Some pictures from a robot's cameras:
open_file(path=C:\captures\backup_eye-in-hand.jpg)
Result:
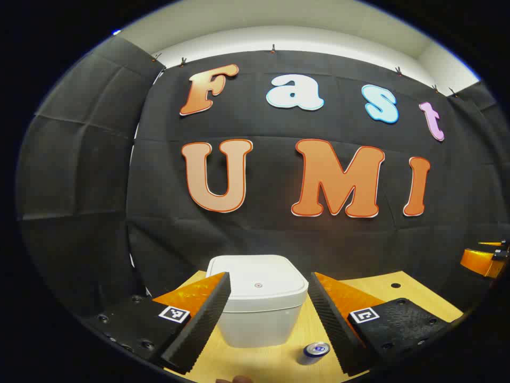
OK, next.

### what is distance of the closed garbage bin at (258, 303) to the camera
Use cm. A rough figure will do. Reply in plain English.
The depth is 25cm.

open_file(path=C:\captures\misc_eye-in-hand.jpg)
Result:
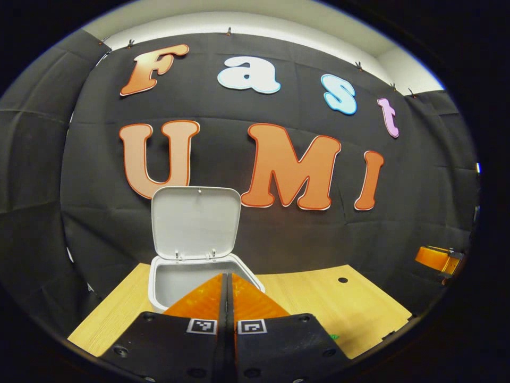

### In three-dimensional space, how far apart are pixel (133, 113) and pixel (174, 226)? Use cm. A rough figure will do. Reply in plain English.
51cm

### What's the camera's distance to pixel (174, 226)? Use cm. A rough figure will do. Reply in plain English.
35cm, roughly.

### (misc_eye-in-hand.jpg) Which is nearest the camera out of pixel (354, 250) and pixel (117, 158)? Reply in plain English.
Pixel (117, 158), by the look of it.

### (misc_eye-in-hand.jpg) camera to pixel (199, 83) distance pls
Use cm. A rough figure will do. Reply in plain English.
It's about 48cm away.

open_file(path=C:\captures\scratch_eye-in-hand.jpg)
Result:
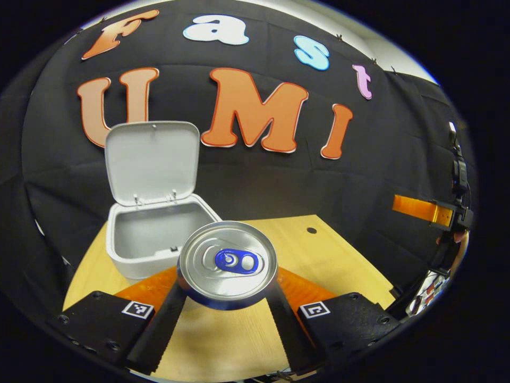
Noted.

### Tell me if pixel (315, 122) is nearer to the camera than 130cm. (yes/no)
yes

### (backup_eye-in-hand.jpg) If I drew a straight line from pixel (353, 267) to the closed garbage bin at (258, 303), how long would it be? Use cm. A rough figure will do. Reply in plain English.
Looks like 60cm.

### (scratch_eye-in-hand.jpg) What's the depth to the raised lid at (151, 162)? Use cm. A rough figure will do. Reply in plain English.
The raised lid at (151, 162) sits about 31cm away.

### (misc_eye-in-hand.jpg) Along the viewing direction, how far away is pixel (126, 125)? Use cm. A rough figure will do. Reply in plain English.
Depth: 45cm.

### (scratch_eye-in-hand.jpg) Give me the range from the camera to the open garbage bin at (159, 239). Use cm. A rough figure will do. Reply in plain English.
It's roughly 42cm from the lens.

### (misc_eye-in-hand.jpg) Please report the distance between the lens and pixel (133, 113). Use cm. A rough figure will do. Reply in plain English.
Roughly 45cm.

